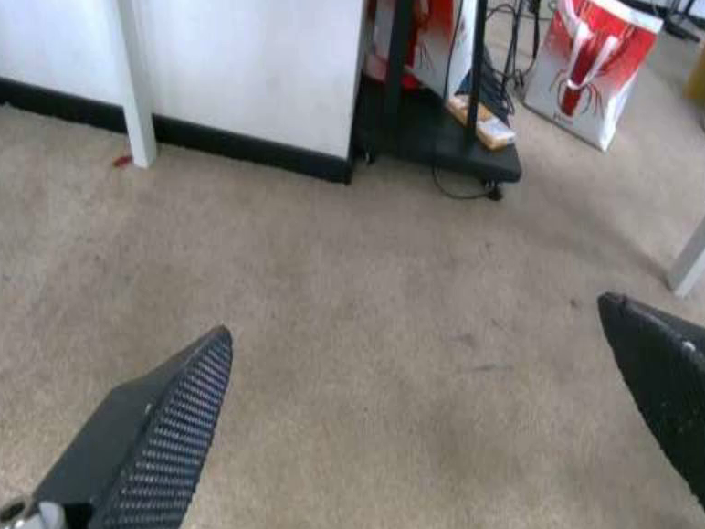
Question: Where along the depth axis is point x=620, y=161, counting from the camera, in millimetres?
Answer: 1338

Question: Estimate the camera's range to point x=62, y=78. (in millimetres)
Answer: 970

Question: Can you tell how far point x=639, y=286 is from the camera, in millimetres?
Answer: 965

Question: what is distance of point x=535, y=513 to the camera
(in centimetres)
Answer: 60.1

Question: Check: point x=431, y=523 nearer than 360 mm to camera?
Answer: No

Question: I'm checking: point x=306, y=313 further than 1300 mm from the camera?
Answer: No

